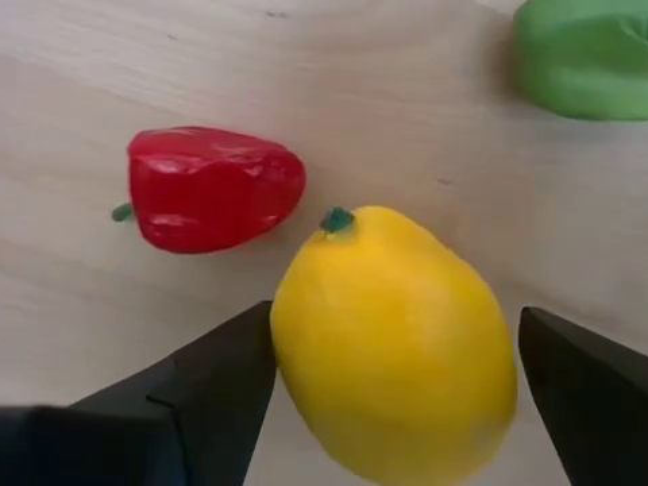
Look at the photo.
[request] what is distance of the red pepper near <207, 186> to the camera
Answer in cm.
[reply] 8.8 centimeters.
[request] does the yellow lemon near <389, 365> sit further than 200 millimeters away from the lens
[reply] No.
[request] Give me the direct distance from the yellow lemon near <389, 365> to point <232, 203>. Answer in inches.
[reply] 1.7 inches.
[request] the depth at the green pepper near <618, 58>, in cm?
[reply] 7.4 centimeters.
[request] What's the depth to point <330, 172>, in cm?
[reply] 10.8 centimeters.
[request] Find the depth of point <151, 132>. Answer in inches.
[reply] 3.7 inches.
